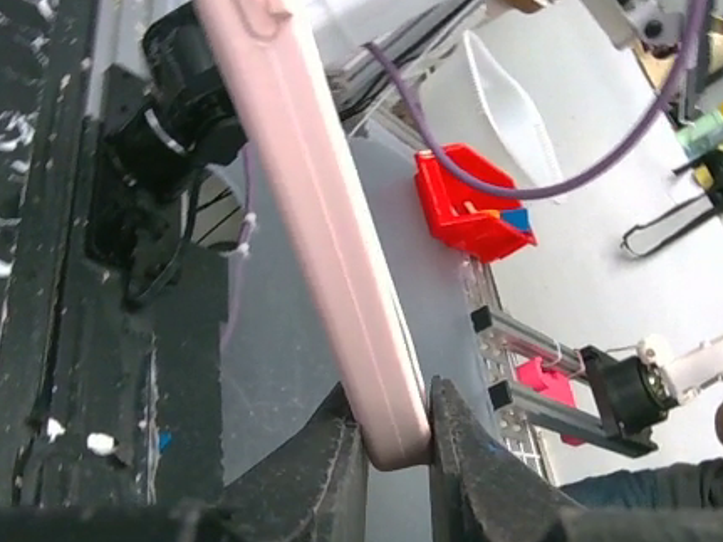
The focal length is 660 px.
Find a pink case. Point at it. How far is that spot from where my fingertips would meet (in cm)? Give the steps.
Where the fingertips would meet: pixel (398, 389), depth ~ 14.9 cm
Pink case: pixel (254, 17), depth ~ 8.8 cm
Ahead = object depth - fingertip depth = 8.8 - 14.9 = -6.1 cm
Right of the fingertips ~ -1.9 cm
Down from the fingertips ~ -5.7 cm
Distance = sqrt(ahead**2 + right**2 + down**2) = sqrt((-6.1)**2 + (-1.9)**2 + (-5.7)**2) = 8.6 cm
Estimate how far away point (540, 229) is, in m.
2.614
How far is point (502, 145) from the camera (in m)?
1.089
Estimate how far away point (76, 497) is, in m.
0.370
